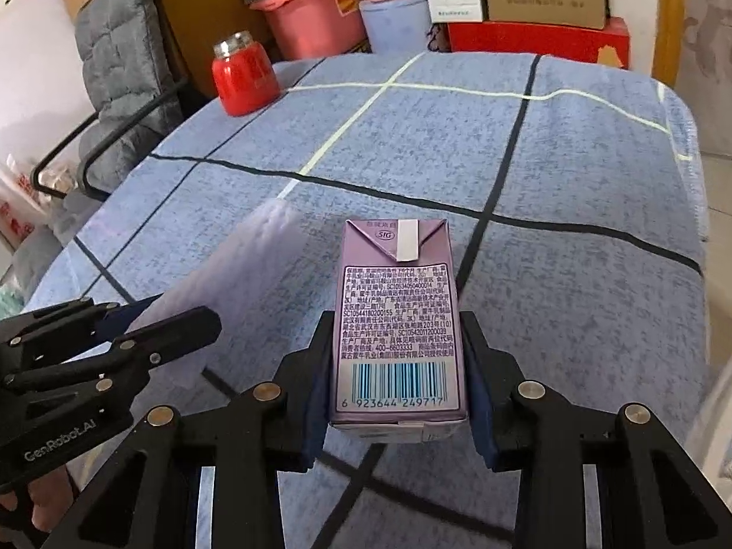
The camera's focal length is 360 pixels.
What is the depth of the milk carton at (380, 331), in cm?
10.1
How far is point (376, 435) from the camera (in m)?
0.10
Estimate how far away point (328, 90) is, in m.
0.41
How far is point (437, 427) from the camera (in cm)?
8.7
